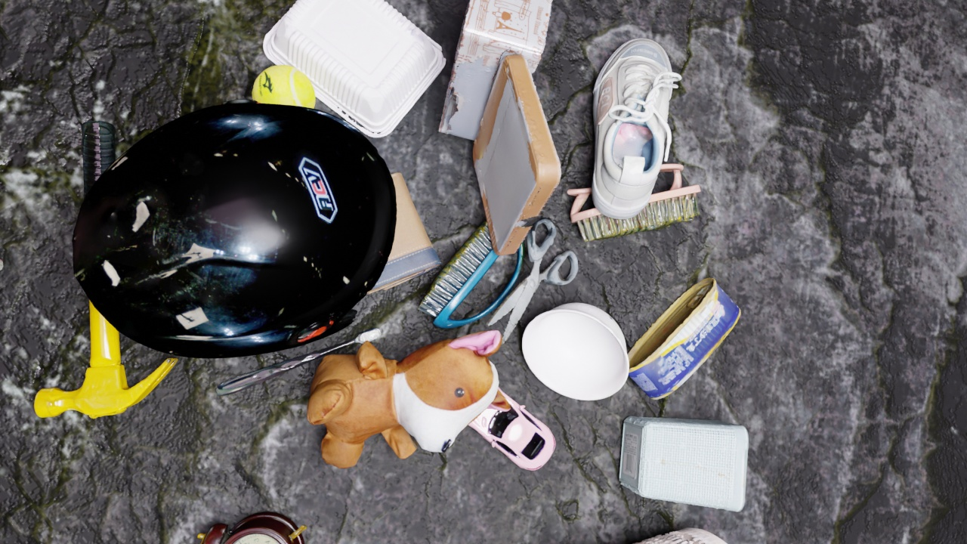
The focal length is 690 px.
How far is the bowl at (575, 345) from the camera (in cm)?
75.8
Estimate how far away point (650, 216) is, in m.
0.760
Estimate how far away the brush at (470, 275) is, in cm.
75.6
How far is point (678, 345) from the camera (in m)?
0.754
